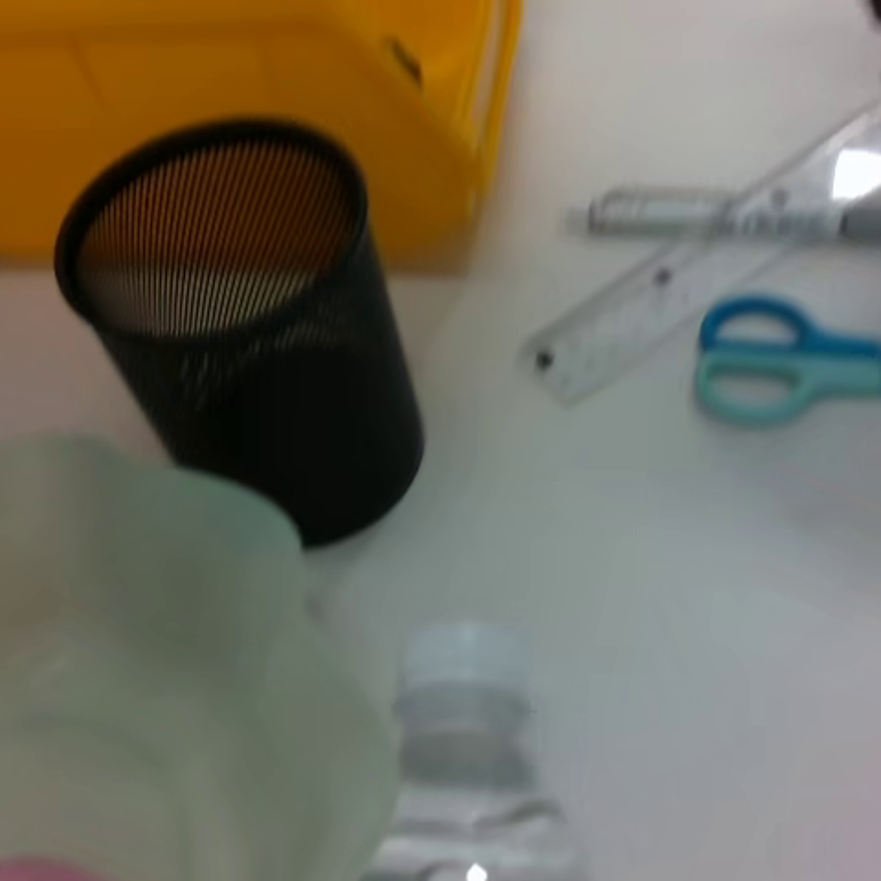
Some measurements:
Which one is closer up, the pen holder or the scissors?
Closer: the pen holder
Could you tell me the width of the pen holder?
Best guess: 3.0 in.
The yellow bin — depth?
Looks like 14.1 in.
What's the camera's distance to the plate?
Looks like 13.0 in.
